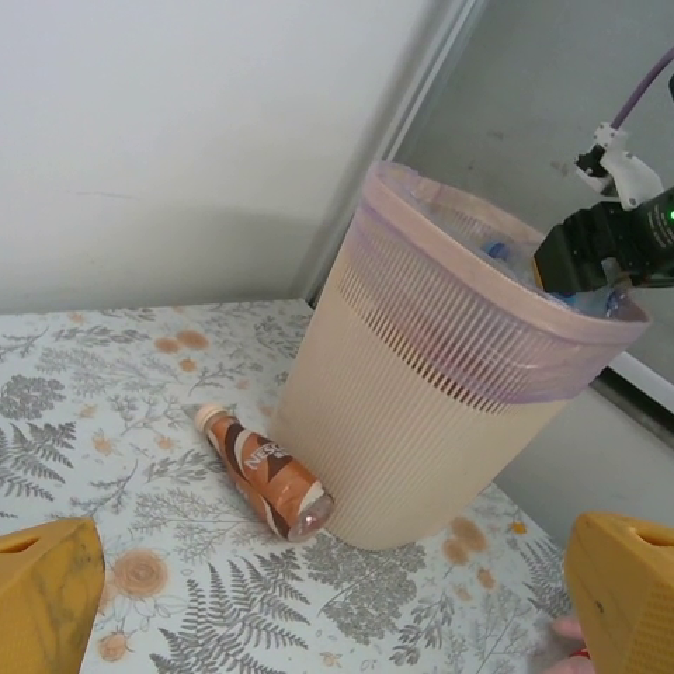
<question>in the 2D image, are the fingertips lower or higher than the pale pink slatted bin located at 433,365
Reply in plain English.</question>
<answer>The fingertips are lower in the 2D image.</answer>
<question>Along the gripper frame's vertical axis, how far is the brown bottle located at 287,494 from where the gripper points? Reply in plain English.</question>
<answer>The gripper's vertical error to the brown bottle located at 287,494, expressed in its own frame, is 253 millimetres down.</answer>
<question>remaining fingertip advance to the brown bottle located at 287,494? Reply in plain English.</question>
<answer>301 millimetres from the fingertips.</answer>
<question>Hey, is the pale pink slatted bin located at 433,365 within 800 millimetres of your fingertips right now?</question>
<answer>Yes.</answer>
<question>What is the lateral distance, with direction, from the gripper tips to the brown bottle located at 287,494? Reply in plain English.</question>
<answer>Estimate: 36 millimetres to the left.</answer>
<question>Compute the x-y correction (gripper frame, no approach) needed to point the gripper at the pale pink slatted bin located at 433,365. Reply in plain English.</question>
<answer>You'd move 79 millimetres to the right and 129 millimetres down.</answer>
